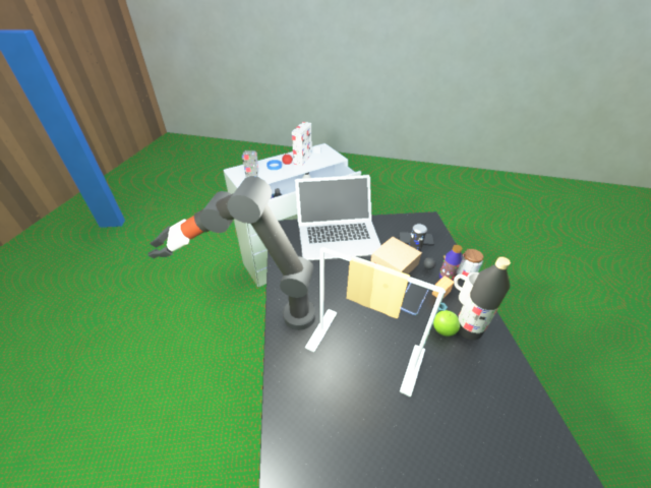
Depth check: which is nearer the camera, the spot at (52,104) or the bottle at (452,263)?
bottle at (452,263)
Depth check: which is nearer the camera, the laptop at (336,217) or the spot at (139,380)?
laptop at (336,217)
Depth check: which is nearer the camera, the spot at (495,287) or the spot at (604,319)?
spot at (495,287)
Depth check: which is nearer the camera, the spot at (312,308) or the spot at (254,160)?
spot at (312,308)
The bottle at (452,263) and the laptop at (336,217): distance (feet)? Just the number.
1.8
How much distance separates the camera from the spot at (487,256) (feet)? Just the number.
8.6
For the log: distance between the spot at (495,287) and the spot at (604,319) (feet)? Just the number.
6.2
